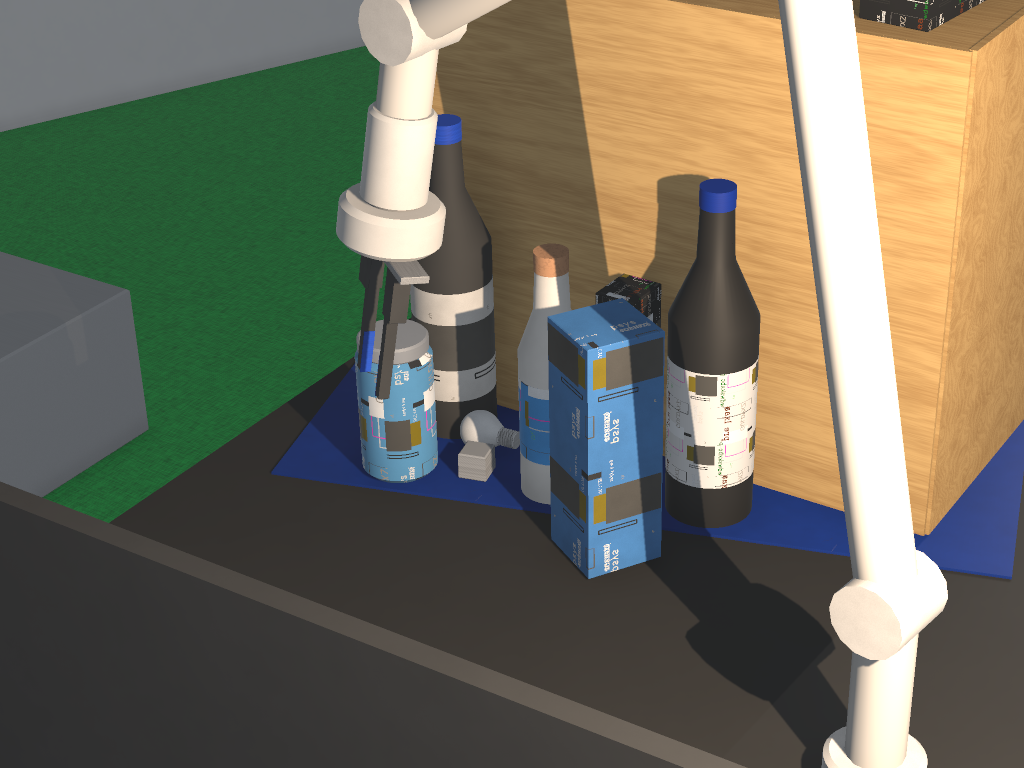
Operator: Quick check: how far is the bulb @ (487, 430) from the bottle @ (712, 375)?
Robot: 26 centimetres.
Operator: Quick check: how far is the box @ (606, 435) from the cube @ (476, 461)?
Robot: 22 centimetres.
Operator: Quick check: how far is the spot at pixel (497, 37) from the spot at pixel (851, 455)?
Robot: 60 centimetres.
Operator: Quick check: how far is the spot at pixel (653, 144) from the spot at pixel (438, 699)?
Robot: 55 centimetres.
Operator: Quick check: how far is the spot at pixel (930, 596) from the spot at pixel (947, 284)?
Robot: 34 centimetres.
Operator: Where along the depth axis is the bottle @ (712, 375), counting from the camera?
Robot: 153 centimetres.
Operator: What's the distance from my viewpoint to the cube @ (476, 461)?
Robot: 167 centimetres.
